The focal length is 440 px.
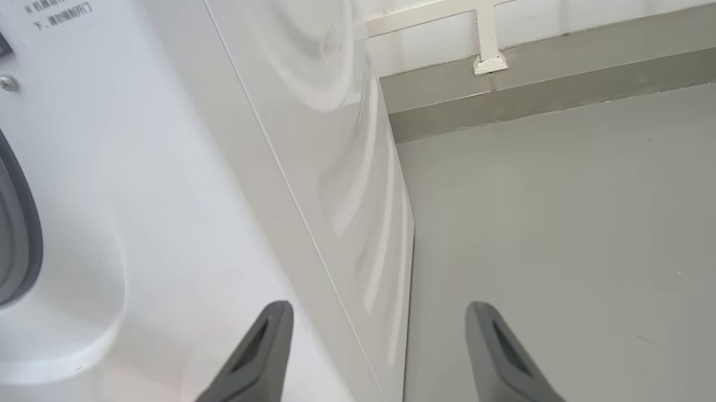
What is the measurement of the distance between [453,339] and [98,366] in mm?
346

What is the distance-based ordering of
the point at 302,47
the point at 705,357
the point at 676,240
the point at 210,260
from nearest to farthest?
the point at 210,260
the point at 302,47
the point at 705,357
the point at 676,240

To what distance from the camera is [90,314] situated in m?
0.292

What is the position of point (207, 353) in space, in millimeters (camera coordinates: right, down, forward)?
(-99, 101, 281)

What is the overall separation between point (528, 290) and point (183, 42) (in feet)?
1.485

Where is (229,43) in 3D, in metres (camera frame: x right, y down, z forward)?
(-0.060, -0.073, 0.210)

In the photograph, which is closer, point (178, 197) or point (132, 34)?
point (132, 34)

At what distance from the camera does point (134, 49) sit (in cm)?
16.5

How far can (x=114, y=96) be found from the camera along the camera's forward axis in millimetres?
177

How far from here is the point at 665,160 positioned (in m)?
0.591

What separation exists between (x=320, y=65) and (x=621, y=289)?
1.291ft

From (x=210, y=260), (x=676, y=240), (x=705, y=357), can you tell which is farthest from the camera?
(x=676, y=240)

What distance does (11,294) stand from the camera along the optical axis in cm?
29.2

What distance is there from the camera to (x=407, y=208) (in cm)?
61.3

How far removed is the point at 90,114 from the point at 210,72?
0.052 meters

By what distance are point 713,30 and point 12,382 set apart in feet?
3.413

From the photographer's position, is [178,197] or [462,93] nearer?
[178,197]

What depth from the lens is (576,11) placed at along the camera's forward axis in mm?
844

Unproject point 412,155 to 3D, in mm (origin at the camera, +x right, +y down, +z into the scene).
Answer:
(100, -82, 805)

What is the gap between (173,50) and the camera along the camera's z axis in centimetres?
17.1

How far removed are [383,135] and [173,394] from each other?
1.142ft

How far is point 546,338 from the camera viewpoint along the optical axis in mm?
447

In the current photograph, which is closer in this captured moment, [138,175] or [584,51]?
[138,175]
